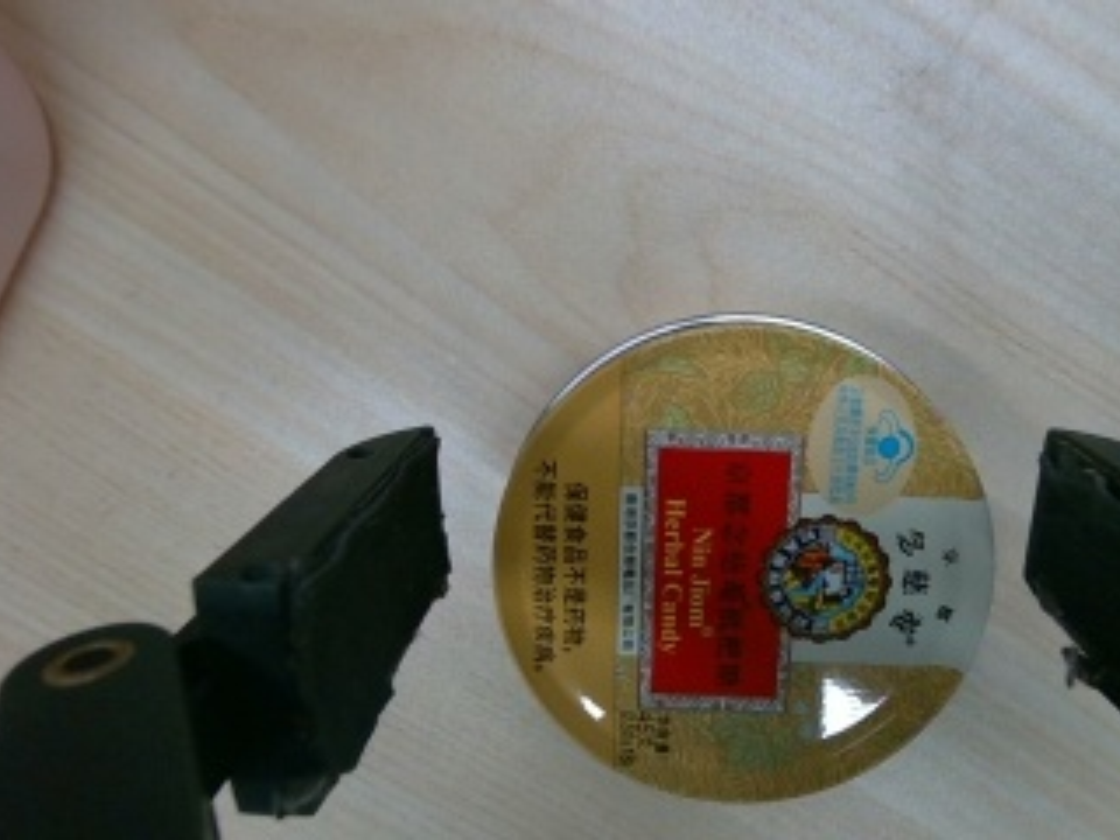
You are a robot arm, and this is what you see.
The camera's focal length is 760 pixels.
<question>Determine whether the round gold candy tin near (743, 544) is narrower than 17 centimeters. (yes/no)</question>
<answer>Yes.</answer>
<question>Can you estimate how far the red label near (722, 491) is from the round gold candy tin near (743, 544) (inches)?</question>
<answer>Just about 0.3 inches.</answer>
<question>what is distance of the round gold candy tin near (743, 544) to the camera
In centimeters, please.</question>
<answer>About 10.5 centimeters from the camera.</answer>
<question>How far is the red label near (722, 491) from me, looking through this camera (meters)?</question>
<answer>Roughly 0.104 meters from the viewpoint.</answer>
